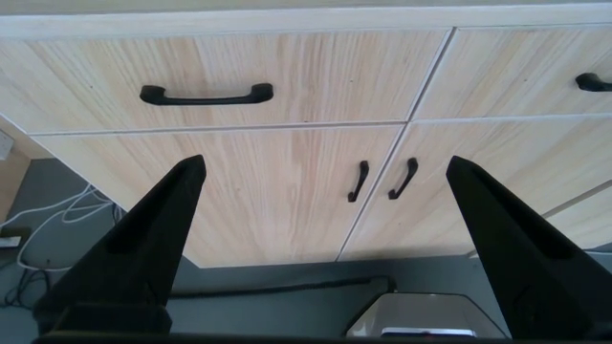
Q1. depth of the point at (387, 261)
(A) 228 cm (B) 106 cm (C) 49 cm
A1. B

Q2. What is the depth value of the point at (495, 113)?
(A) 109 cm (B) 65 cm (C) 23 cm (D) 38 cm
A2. D

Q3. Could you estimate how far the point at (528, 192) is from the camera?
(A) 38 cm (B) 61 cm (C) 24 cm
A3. B

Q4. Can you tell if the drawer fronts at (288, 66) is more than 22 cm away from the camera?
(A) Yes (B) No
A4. A

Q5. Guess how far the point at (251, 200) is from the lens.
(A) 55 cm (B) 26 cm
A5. A

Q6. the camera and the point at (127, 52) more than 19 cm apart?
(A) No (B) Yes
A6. B

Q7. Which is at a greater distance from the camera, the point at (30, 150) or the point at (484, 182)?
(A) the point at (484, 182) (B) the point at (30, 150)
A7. B

